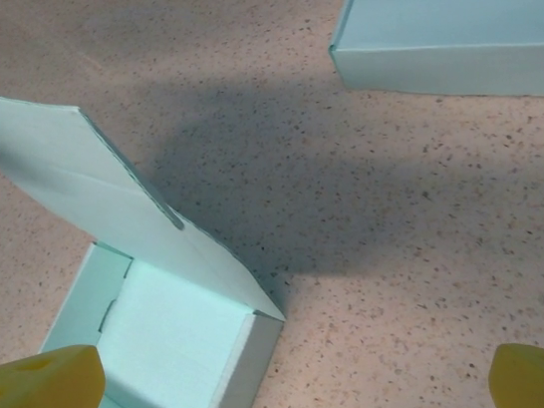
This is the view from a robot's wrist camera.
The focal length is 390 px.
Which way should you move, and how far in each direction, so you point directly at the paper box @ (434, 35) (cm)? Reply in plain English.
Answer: Adjust 8.3 cm to the right and 6.9 cm up.
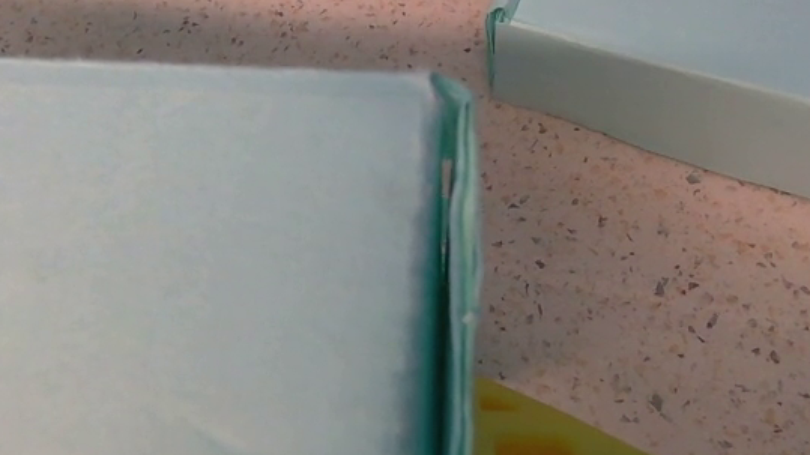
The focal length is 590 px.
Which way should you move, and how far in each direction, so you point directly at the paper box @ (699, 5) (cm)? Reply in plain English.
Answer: Adjust 7.1 cm to the right and 4.8 cm up.
